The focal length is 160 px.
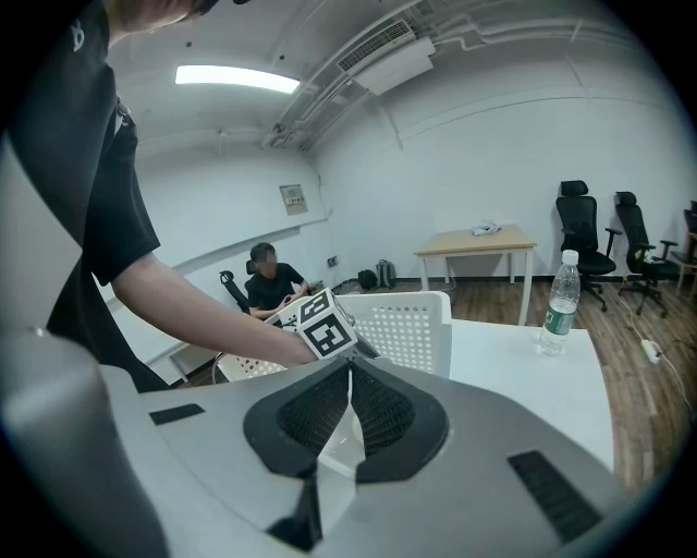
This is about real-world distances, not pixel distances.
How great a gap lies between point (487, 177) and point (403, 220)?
1.290 meters

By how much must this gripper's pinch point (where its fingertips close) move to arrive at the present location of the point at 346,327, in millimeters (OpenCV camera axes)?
(2, 15, 119)

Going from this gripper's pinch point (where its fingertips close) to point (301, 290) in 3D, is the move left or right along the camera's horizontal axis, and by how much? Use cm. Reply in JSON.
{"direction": "left", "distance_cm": 45.5}

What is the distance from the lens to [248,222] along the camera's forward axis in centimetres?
222.7

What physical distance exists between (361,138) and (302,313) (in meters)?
3.014

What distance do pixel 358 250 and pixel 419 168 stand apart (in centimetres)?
175.2

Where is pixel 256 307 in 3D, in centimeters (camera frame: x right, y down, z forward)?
(-85.3, 26.6, 137.2)

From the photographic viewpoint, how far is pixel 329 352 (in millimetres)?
225

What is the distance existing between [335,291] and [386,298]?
3.054 m

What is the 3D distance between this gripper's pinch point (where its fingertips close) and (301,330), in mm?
126

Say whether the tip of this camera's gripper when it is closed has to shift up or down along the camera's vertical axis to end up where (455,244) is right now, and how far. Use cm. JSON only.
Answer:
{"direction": "up", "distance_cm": 36.3}

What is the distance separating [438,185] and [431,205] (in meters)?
0.278

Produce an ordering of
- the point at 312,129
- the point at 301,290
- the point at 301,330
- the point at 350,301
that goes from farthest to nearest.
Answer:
the point at 312,129
the point at 301,290
the point at 350,301
the point at 301,330

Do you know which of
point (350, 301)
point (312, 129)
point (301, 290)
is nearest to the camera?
point (350, 301)

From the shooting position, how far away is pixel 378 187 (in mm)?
2401

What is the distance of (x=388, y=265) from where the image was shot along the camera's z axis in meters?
2.752

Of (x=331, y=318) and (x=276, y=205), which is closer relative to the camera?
(x=331, y=318)

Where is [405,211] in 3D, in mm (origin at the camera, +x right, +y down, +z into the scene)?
(831, -1000, 2302)

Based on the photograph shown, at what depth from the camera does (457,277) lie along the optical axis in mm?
2164

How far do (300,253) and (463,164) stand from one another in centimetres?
282.4

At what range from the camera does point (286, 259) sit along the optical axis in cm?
272.4

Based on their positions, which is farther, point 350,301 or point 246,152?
point 246,152

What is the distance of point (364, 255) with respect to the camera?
3.124 m

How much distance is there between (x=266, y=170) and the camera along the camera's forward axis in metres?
2.334

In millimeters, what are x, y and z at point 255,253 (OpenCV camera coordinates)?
(-790, -211, 1257)

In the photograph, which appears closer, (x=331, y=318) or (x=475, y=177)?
(x=331, y=318)

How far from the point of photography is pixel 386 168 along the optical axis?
2.181 m
